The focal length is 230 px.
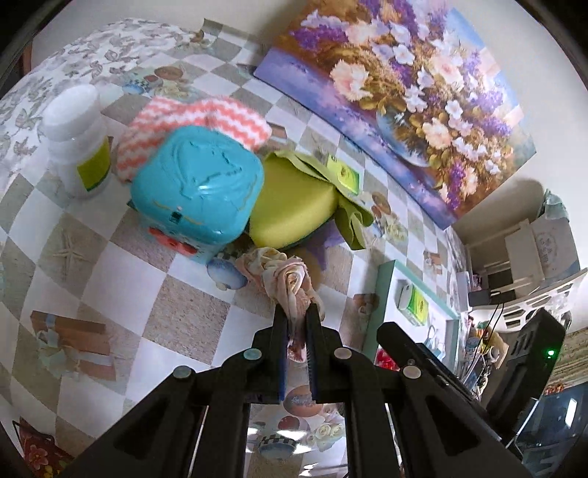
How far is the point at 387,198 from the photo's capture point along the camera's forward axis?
40.4cm

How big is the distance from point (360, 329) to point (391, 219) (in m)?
0.22

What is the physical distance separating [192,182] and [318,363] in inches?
4.79

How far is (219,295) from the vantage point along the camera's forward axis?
0.20 metres

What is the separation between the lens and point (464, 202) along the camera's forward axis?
44.7 centimetres

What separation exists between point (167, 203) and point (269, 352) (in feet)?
0.33

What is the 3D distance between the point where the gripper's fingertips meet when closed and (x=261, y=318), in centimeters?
9.7

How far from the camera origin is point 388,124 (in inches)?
14.14

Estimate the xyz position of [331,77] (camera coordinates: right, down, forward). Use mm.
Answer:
(69, -314, 309)

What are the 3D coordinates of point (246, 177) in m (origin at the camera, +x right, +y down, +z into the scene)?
(-0.032, -0.052, 0.147)

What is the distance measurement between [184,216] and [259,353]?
8.9cm

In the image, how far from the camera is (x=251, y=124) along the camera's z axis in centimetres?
21.4

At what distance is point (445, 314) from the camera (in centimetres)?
40.2

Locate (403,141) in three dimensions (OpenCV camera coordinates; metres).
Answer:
(0.225, -0.226, 0.377)

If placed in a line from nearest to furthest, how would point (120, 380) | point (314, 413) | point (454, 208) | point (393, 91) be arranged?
point (120, 380)
point (314, 413)
point (393, 91)
point (454, 208)

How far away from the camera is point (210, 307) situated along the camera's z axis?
194mm

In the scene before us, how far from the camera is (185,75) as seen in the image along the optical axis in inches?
9.69

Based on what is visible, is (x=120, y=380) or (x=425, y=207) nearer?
(x=120, y=380)

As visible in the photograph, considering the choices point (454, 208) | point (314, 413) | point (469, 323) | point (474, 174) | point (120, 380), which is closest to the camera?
point (120, 380)

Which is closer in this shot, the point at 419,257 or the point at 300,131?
the point at 300,131

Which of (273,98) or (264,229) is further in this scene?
(273,98)

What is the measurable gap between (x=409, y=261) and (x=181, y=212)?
0.39 meters

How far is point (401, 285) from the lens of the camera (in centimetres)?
34.7

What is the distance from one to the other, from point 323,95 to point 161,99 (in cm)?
27.8

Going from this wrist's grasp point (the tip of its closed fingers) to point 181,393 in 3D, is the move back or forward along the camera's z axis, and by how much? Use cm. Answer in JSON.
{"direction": "back", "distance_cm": 7.6}

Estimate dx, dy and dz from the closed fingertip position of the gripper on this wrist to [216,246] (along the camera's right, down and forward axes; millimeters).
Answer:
(-50, -39, 13)

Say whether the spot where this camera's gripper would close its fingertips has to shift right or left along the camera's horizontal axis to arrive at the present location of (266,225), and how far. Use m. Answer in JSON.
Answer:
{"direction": "left", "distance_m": 0.020}
